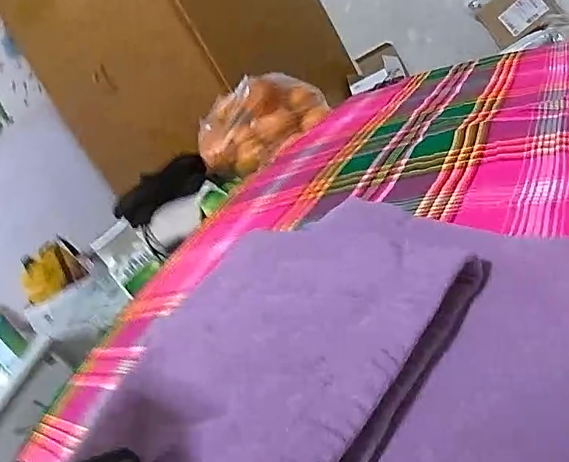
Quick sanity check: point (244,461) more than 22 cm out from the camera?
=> no
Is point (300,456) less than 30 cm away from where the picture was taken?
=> yes
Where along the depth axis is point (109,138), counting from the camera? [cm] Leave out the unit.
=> 158.7
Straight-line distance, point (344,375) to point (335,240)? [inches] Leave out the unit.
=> 3.6
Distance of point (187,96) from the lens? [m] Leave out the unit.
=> 1.285
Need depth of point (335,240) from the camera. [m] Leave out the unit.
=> 0.240
